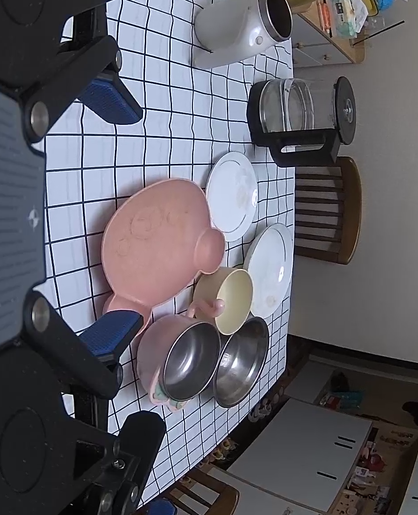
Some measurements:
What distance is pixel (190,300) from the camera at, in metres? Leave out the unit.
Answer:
0.54
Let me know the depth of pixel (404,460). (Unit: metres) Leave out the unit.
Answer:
2.05
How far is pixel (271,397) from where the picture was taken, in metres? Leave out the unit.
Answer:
2.63
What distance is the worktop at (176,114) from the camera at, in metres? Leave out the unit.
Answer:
0.44
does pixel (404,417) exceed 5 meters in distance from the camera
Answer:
No
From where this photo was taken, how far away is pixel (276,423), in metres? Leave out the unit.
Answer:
2.47
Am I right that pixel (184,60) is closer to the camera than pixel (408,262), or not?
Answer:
Yes
